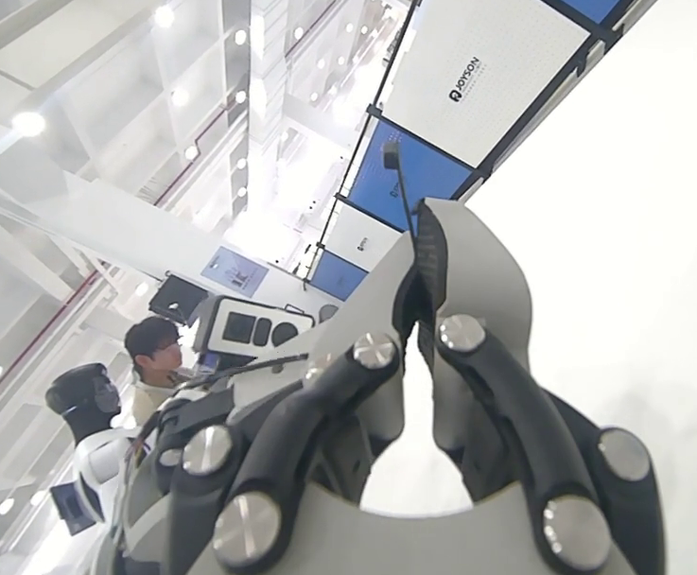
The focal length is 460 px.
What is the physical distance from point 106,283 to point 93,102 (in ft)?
9.92

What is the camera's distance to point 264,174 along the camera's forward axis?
26.927 feet

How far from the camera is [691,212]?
197 millimetres

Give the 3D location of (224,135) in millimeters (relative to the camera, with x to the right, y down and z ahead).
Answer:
(-2149, -2862, 8085)

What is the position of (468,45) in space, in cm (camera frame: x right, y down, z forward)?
(75.1, -148.4, 235.3)

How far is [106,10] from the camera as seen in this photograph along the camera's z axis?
5.89 metres

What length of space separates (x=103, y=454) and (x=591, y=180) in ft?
5.36

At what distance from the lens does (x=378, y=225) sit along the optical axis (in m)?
4.26

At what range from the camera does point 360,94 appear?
26.230ft

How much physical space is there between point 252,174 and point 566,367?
843.4 cm

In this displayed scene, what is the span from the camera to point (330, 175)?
27.060 ft

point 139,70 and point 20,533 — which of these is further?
point 20,533

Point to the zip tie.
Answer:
[402,188]

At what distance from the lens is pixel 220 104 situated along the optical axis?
8021mm

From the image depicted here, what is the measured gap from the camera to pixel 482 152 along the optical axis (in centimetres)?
299.8

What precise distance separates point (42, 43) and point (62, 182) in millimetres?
1755

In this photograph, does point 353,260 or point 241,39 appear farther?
point 241,39

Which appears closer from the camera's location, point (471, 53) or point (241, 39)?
point (471, 53)
